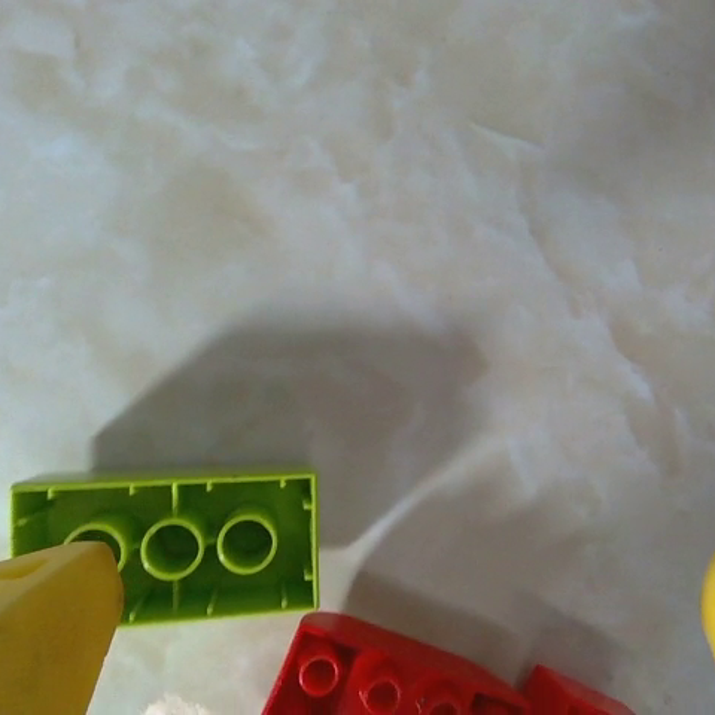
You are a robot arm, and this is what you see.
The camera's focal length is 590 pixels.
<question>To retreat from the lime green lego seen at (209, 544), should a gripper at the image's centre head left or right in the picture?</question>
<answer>right</answer>
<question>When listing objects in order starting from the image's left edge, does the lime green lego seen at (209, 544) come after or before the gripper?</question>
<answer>before</answer>
